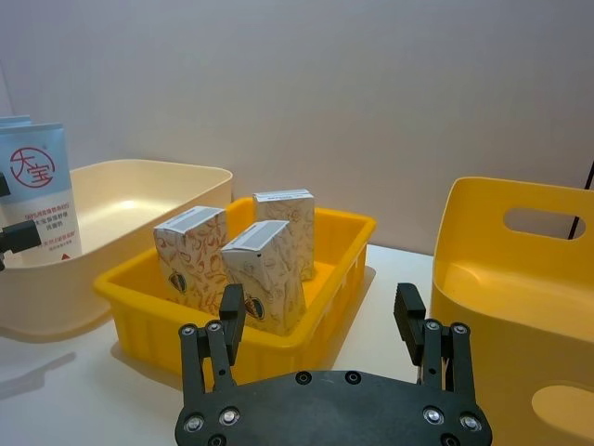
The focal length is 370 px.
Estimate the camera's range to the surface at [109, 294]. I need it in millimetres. about 273 mm
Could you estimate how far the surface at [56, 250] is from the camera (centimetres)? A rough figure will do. about 37 cm
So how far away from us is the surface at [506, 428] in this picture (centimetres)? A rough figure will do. about 21 cm
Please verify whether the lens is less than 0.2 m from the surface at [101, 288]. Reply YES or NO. NO
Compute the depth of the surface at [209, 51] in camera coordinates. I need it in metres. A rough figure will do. about 0.52 m
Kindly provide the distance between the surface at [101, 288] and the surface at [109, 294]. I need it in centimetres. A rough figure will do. about 1 cm
